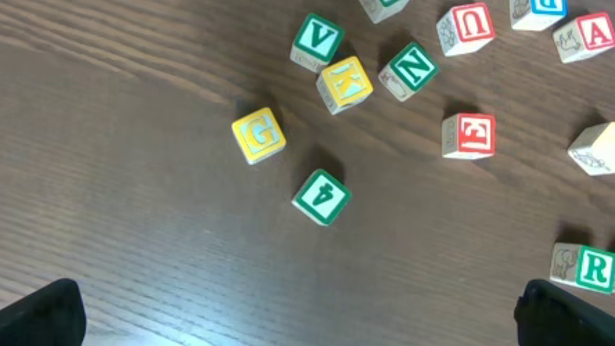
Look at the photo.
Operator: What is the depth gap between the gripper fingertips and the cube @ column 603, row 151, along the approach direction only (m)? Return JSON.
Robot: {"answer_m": 0.237}
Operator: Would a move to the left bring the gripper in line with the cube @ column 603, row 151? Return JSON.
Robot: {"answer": false}
